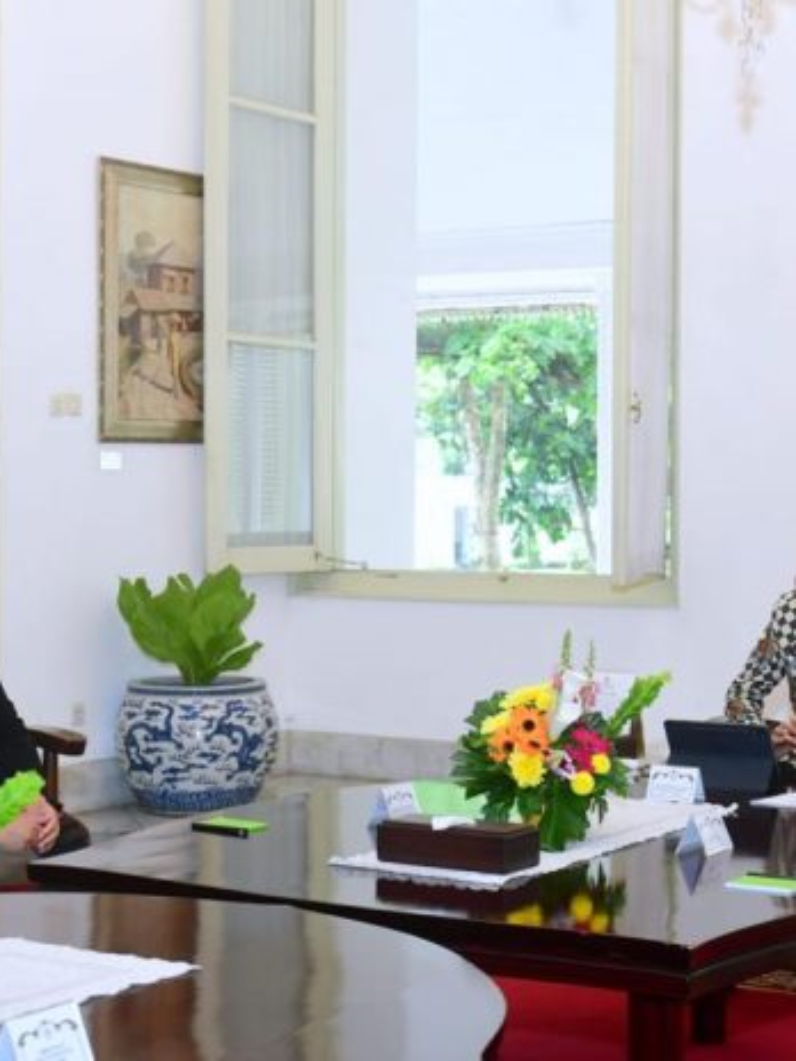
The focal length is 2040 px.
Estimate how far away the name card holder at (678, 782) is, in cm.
408.2
